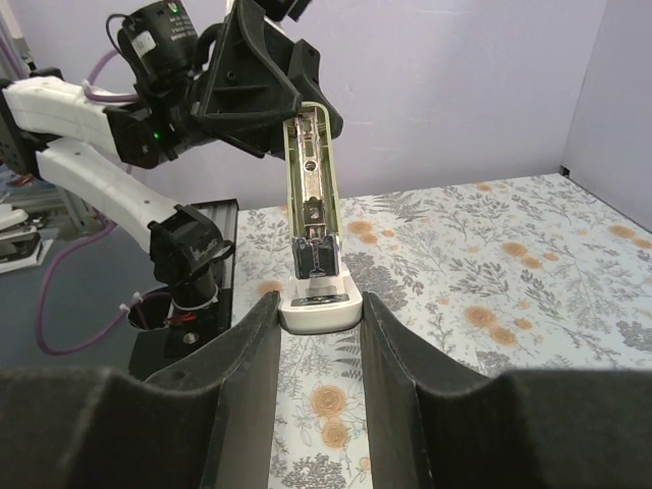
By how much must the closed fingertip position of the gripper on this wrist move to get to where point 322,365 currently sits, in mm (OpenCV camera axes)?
(-3, 123, 339)

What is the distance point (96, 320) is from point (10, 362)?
109mm

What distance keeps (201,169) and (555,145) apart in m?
0.775

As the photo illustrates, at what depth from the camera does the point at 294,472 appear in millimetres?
385

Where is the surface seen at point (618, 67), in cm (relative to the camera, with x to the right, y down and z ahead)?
(54.1, -33.5, 73.2)

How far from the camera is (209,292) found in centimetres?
56.0

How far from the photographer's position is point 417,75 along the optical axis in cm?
76.0

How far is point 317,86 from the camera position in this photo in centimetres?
30.9

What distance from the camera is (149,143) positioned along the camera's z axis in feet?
1.315

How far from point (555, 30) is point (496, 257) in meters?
0.471

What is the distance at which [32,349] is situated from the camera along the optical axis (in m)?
0.539

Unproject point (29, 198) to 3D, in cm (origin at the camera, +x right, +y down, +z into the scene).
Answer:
(-65.7, -11.2, 87.4)

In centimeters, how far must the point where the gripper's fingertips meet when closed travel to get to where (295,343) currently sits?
38.5

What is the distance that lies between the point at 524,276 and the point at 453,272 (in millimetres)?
103

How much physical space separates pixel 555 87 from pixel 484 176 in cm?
22.3

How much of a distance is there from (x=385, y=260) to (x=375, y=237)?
0.068 m

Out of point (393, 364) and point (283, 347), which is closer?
point (393, 364)

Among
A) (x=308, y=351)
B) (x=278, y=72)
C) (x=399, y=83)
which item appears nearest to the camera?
(x=278, y=72)

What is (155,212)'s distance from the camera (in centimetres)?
50.6

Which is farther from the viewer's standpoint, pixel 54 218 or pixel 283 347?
pixel 54 218

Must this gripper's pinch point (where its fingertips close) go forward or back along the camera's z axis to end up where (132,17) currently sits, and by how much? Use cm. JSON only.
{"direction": "forward", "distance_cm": 19.2}

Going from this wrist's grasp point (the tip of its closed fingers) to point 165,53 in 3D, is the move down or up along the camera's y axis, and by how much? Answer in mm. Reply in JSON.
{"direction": "up", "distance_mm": 190}

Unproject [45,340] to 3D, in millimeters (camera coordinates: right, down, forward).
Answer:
(-392, 128, 552)

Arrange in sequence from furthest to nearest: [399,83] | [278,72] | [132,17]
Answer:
[399,83] > [132,17] > [278,72]

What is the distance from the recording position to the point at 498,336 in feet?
1.669

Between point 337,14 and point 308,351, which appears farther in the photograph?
point 337,14

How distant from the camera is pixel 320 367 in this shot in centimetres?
48.6
